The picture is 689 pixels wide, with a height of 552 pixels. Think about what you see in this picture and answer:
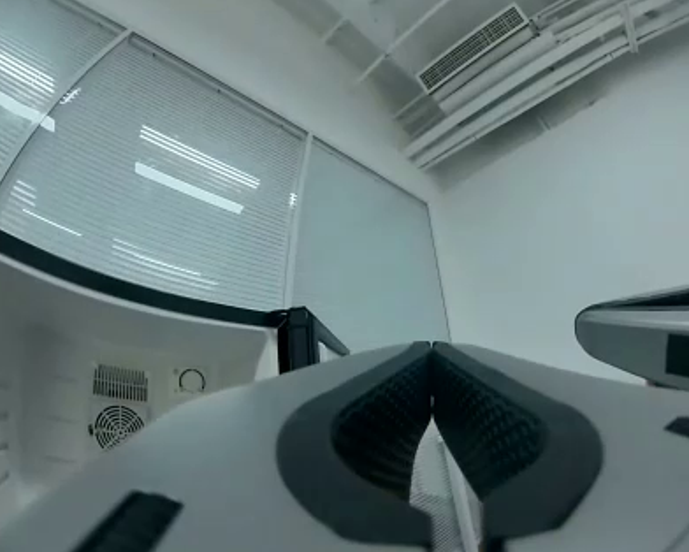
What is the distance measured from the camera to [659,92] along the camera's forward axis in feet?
2.232

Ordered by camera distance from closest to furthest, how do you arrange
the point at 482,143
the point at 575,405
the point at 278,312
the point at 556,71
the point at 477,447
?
1. the point at 575,405
2. the point at 477,447
3. the point at 278,312
4. the point at 556,71
5. the point at 482,143

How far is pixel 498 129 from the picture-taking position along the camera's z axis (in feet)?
5.877

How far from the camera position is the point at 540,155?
1463 millimetres

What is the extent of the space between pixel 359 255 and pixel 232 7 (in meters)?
1.796

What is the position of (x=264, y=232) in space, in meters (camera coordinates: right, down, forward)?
(-0.341, -0.172, 1.148)

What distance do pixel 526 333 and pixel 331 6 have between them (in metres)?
2.675

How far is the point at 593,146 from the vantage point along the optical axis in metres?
1.139

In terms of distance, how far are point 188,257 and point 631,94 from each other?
9.201ft

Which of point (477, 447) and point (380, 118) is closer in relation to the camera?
point (477, 447)

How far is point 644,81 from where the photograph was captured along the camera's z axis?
0.759 metres

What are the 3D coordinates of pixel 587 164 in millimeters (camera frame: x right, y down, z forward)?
(1606, -688, 1174)

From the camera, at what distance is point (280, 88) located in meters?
1.352

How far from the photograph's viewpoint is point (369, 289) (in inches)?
55.88

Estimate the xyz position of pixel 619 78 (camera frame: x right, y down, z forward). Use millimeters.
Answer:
(2007, -1423, 912)

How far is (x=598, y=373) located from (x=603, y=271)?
23.65 inches

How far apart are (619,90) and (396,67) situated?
6.234 feet

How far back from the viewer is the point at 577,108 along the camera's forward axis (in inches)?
47.94

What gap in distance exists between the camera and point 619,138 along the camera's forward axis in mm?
979

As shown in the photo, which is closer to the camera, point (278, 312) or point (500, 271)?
point (278, 312)

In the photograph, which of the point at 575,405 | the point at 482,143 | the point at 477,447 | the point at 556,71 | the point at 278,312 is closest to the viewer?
the point at 575,405

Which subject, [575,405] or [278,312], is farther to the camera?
[278,312]

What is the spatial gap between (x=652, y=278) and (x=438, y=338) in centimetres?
134.2
